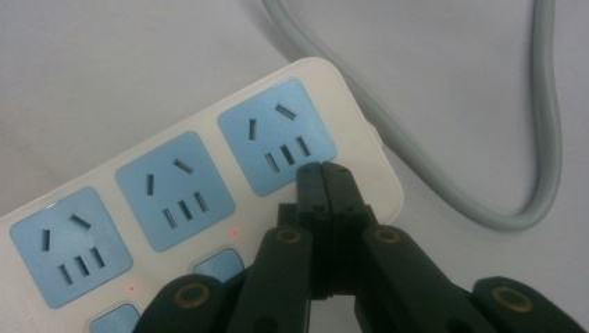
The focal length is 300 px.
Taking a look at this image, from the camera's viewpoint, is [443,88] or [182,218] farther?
[443,88]

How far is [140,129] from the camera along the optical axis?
13.9cm

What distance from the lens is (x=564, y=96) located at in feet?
0.473

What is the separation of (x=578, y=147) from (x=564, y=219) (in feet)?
0.116

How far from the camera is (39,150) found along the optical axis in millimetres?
137

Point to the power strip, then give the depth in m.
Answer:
(209, 172), 0.110 m

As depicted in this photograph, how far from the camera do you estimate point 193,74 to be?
140 millimetres

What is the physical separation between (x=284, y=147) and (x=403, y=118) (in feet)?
0.213

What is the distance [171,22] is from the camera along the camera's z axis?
140mm

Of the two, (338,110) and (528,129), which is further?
(528,129)

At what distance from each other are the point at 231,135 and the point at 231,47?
54mm

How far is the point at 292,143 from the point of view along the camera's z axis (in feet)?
0.364

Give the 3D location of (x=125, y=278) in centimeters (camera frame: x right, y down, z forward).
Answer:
(-6.1, 4.0, 10.8)

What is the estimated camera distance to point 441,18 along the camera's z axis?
0.143 m

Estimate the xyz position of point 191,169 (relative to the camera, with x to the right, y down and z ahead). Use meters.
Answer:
(-0.037, 0.001, 0.110)

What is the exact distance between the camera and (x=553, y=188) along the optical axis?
0.448ft

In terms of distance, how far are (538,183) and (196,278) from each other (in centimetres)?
15.7
